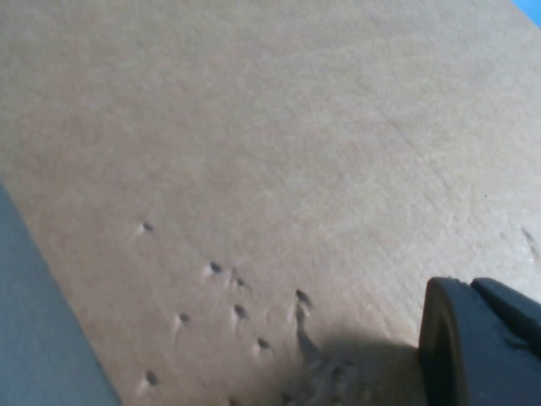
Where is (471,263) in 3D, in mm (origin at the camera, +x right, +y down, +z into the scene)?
(69, 18, 172)

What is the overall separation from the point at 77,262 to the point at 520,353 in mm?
93

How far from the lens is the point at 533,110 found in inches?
9.91

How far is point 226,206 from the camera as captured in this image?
0.145 m

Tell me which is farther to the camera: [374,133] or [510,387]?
[374,133]

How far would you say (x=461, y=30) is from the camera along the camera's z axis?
27.0cm

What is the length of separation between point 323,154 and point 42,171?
0.289ft

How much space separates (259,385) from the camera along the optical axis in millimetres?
119

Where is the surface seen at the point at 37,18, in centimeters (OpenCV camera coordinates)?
(-7.0, -5.9, 15.8)

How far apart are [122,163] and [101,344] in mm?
51

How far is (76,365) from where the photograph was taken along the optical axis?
0.107 meters

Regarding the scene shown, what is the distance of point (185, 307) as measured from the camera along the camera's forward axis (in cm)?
12.3

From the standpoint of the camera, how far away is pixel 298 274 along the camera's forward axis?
14.1cm

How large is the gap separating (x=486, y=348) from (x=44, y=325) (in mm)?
86

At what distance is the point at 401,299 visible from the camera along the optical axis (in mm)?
151

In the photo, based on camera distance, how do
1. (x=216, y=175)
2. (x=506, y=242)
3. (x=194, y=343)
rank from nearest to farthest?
1. (x=194, y=343)
2. (x=216, y=175)
3. (x=506, y=242)

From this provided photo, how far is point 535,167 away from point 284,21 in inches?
4.88

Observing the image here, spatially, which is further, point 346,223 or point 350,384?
point 346,223

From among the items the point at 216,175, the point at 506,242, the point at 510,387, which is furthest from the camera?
the point at 506,242

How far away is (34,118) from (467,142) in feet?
0.537

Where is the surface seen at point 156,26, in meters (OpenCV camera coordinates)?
(-0.037, -0.063, 0.178)

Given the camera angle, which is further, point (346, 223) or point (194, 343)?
point (346, 223)

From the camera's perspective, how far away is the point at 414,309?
15.0cm
